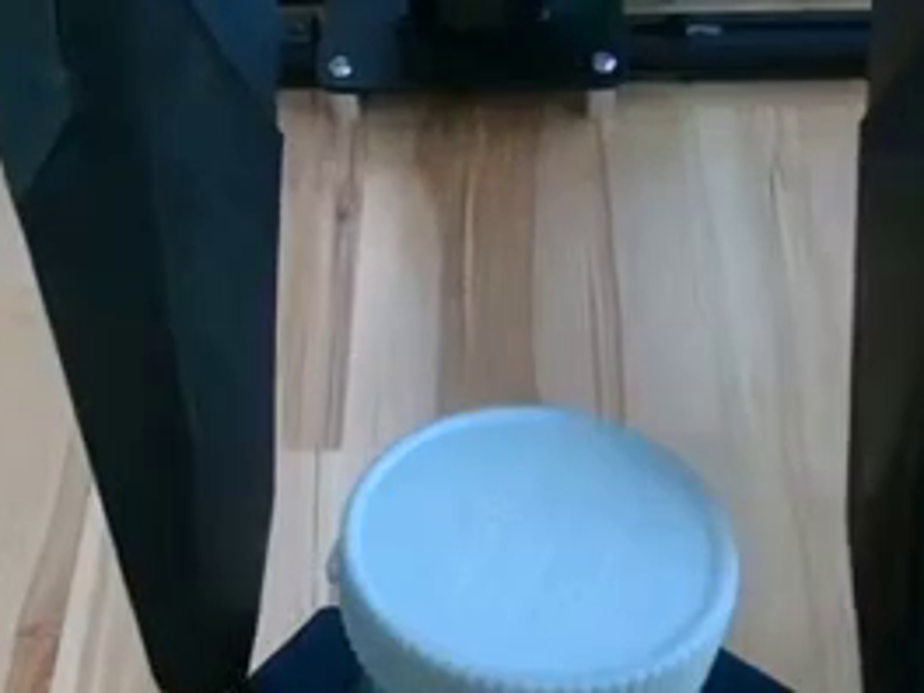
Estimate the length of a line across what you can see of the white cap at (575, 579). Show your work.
True span ≈ 2.7 cm
Edges: (337, 579), (736, 579)
Span in pixels = 736 − 337 = 399 px
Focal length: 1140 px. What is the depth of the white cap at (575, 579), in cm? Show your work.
Depth = focal length × true span ÷ span in pixels = 1140 × 2.7 ÷ 399 = 7.7 cm
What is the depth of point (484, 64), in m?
0.46
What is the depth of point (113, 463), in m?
0.09
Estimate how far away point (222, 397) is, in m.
0.09
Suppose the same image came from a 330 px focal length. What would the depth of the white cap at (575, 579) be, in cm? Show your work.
Depth = focal length × true span ÷ span in pixels = 330 × 2.7 ÷ 399 = 2.2 cm
